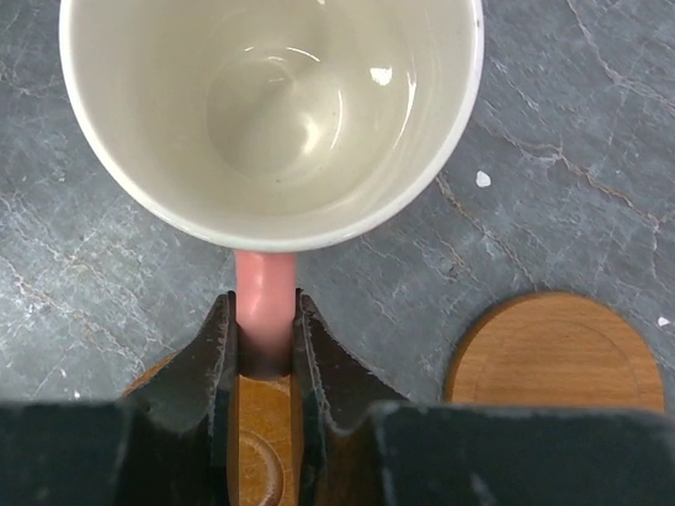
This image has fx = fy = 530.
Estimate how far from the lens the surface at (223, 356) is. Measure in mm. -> 96 millimeters.
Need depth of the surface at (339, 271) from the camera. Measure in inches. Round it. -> 9 inches.
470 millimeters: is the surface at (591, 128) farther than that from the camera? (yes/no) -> No.
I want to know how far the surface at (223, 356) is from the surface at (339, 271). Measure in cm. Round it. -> 13 centimeters.
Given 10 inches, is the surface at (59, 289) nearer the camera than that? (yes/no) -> Yes.
